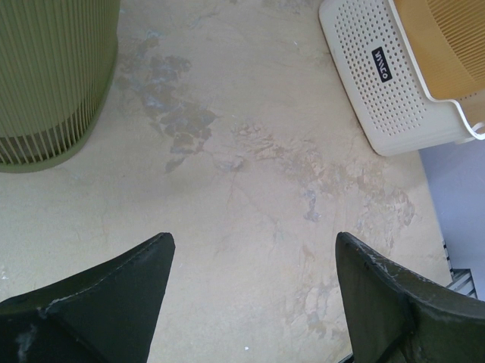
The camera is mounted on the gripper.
Measured left/right from the fingertips, the green bin at [23, 76] sits 146 millimetres to the left.
The axial distance from the jaws to the green bin at [23, 76] is 101 millimetres.
